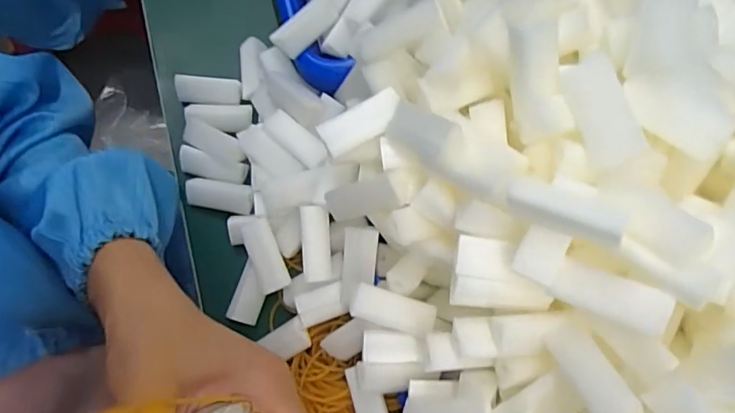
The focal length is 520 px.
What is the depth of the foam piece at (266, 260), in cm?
33.4
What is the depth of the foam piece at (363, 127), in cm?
26.6
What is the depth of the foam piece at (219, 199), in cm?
35.6
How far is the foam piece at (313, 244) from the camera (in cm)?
33.4
